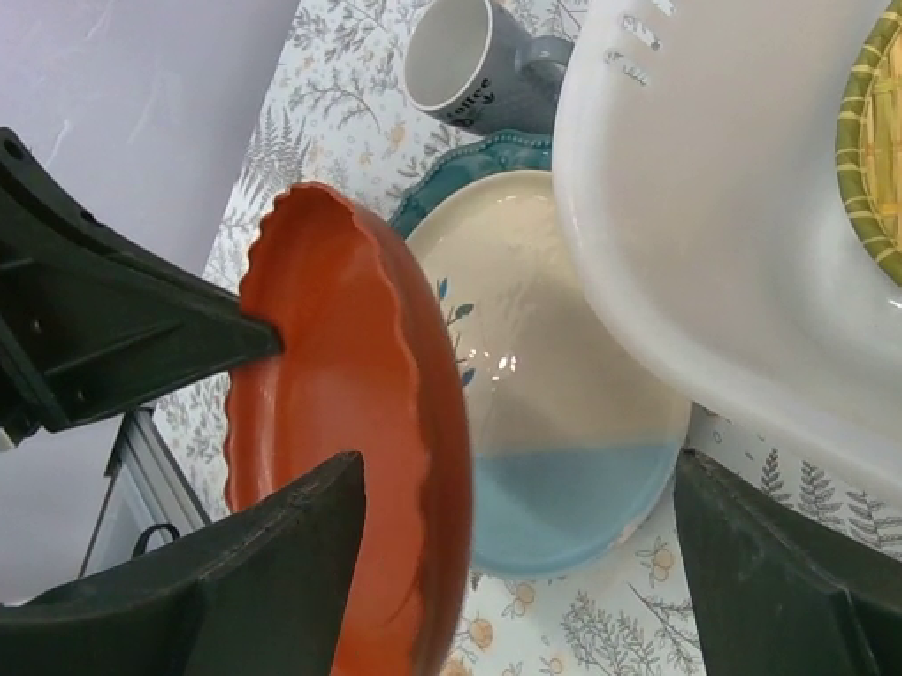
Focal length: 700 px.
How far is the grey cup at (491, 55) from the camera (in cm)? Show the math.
Physical size ~ 6.3 cm
Edge pixels: (465, 129), (507, 11)
Apparent size = sqrt((507 - 465)**2 + (129 - 11)**2) = 125 px
Distance from the camera = focal length * physical size / apparent size = 700 * 6.3 / 125 = 35.3 cm
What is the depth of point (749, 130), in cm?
26.7
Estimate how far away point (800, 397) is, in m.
0.179
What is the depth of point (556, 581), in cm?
39.0
